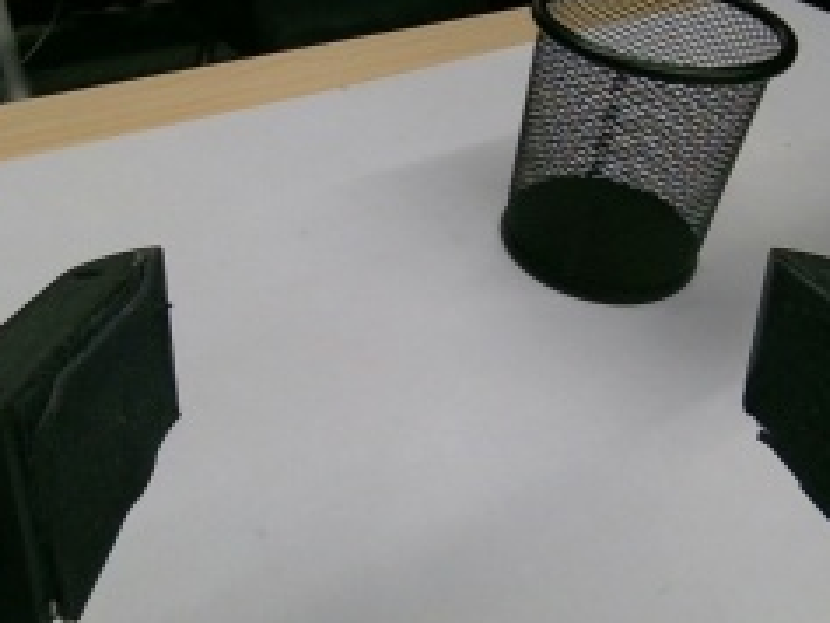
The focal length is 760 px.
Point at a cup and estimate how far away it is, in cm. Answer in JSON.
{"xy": [607, 229], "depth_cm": 27.8}
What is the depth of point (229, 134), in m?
0.373
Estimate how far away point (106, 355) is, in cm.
8.3
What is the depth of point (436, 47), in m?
0.512
